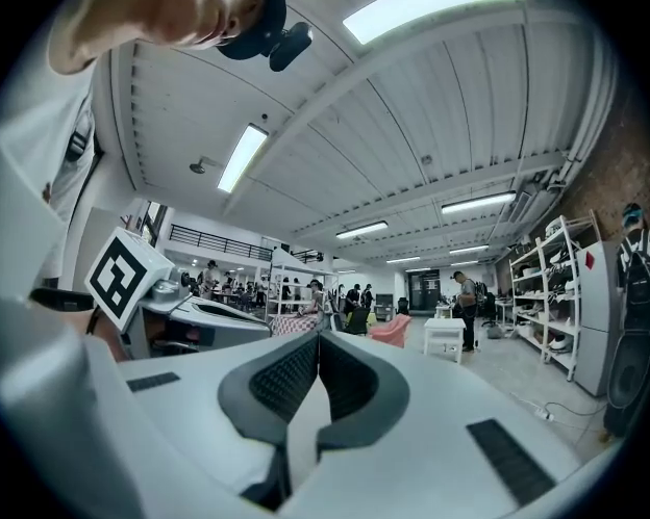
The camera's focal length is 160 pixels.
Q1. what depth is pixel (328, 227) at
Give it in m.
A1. 3.456 metres.

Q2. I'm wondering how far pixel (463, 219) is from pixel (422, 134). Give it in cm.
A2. 280.1 centimetres.

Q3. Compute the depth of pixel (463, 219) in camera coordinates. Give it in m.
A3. 2.977 metres.

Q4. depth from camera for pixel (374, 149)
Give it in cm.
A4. 161.5 centimetres.

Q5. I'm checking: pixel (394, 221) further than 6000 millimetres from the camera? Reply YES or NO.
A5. NO.

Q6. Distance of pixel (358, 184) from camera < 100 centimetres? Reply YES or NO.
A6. NO.

